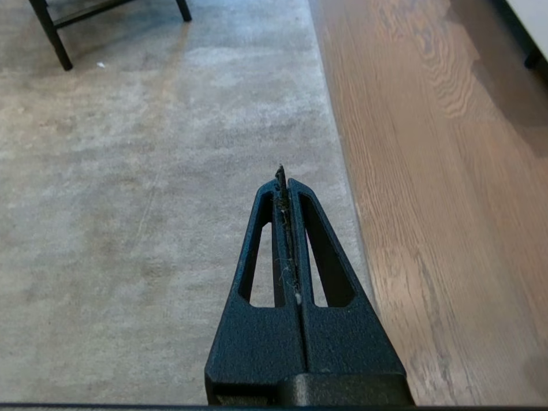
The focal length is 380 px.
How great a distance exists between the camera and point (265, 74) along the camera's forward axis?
3.383ft

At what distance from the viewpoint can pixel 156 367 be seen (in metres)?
0.662

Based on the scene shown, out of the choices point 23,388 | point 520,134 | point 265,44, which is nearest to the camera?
point 23,388

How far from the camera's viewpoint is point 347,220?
2.625ft

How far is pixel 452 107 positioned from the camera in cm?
95.8

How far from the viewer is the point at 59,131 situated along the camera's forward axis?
95.4 cm

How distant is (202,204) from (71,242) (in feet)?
0.991

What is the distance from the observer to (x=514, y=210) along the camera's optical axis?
80.8cm

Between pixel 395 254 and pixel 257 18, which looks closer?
pixel 395 254

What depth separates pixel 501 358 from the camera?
66.6 centimetres

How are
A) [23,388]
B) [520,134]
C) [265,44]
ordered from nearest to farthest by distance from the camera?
[23,388]
[520,134]
[265,44]

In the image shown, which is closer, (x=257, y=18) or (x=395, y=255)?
(x=395, y=255)

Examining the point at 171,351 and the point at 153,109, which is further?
the point at 153,109

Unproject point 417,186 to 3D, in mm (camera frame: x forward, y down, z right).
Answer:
(846, -42, 314)

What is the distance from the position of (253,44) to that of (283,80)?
0.179 meters

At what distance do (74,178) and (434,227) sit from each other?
32.66 inches

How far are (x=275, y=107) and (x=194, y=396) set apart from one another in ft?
2.265

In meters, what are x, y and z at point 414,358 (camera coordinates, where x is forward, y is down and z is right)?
(0.669, 0.271, 0.246)

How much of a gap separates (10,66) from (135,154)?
0.583 m

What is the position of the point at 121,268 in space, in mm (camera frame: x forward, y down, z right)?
(761, 132, -323)

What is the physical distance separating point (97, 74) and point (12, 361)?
2.561 feet

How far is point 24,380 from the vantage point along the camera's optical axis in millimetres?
658

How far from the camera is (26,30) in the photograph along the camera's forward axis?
1.178m
